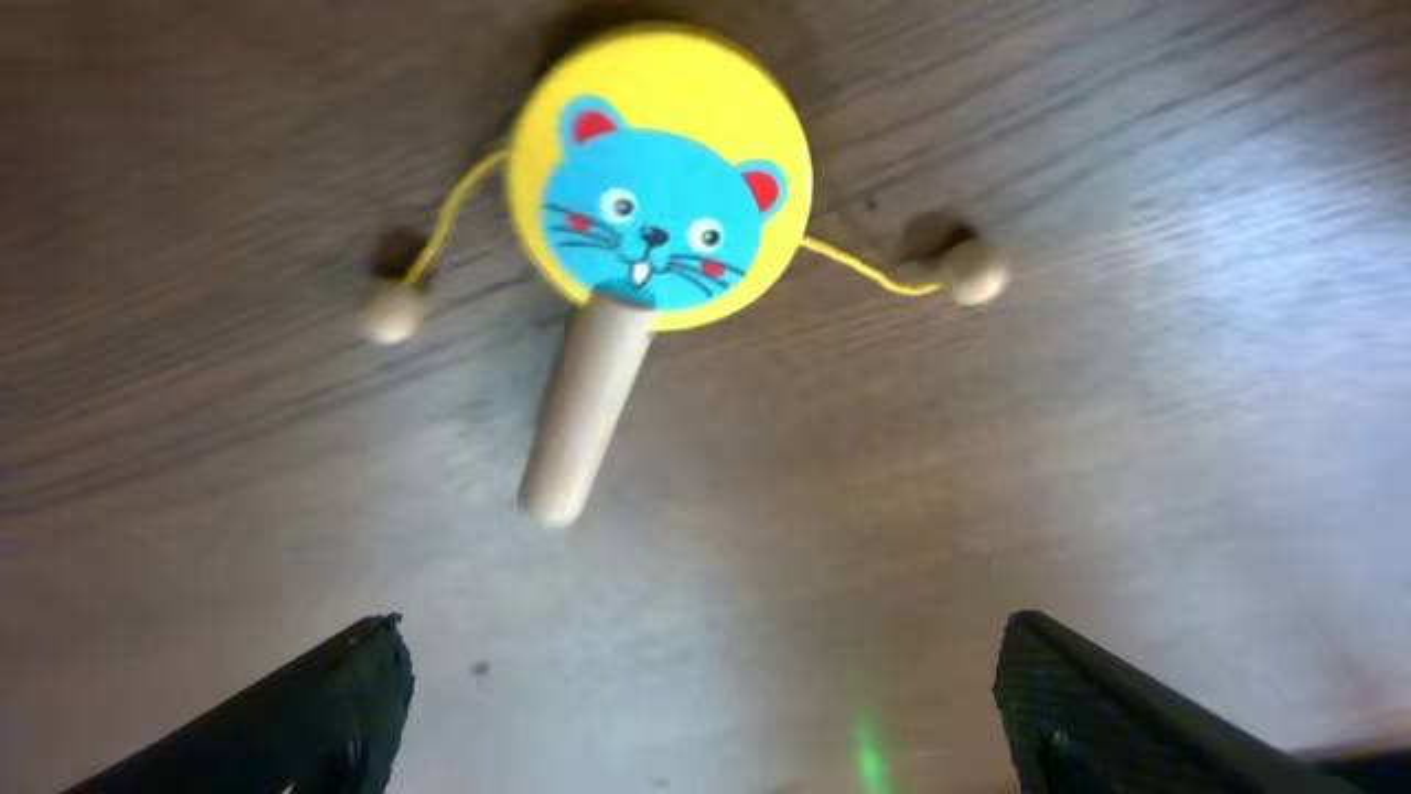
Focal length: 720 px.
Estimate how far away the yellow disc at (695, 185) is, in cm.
11.6
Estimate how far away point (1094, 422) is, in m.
0.168
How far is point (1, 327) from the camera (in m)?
0.145
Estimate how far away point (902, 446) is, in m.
0.171
